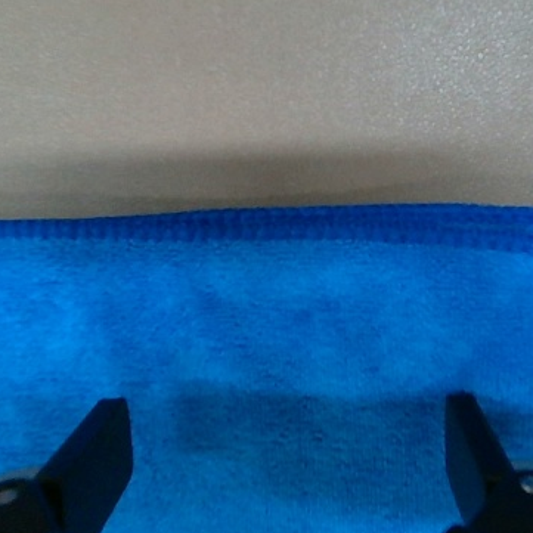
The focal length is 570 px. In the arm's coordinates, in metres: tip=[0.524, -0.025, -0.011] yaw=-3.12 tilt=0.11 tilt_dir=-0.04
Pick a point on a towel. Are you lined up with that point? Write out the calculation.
Towel: pixel (322, 334)
Where the gripper would land: (288, 411)
Offset right in the image: about 0.012 m
Offset up in the image: about 0.027 m
Image right, in the arm's axes = (cos(yaw), sin(yaw)) = (cos(-3.12), sin(-3.12)) = (-1.000, -0.022)
Image up, in the arm's axes = (-sin(yaw), cos(yaw)) = (0.022, -1.000)
Move = offset right * image right + offset up * image up = 0.012 * (-1.000, -0.022) + 0.027 * (0.022, -1.000) = (-0.011, -0.027) m
New position = tip + move = (0.524, -0.025) + (-0.011, -0.027) = (0.513, -0.052) m
Length of the move = sqrt((-0.011)^2 + (-0.027)^2) = 0.029 m
Lined up (within 0.02 m)? 0.029 >= 0.02, so no
